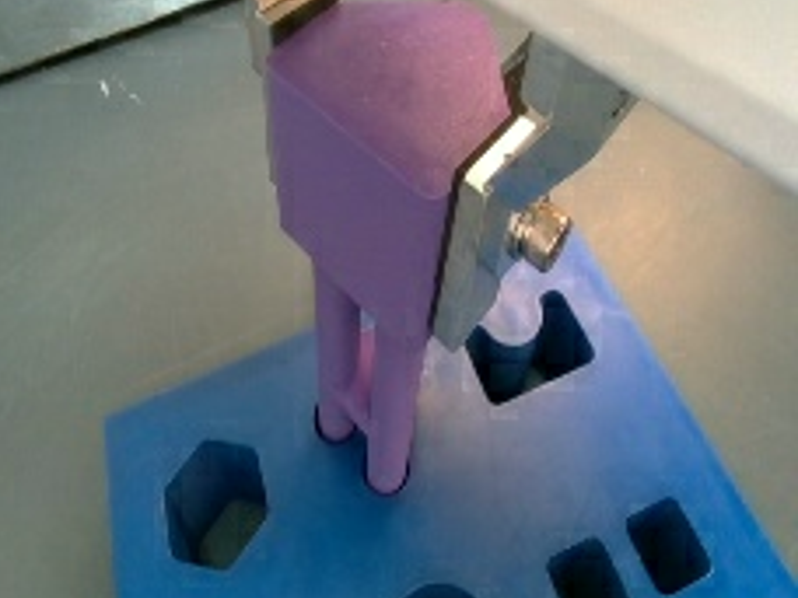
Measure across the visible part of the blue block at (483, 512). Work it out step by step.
Real size: about 23.9 cm
Opposite edges: (113, 512), (747, 512)
Apparent size = 747 - 113 = 634 px
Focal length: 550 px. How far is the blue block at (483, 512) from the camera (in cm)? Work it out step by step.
Depth = focal length * real size / apparent size = 550 * 23.9 / 634 = 20.7 cm
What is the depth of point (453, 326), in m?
0.132
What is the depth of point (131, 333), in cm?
31.6
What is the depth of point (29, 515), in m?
0.272
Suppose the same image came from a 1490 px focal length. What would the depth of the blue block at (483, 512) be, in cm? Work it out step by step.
Depth = focal length * real size / apparent size = 1490 * 23.9 / 634 = 56.2 cm
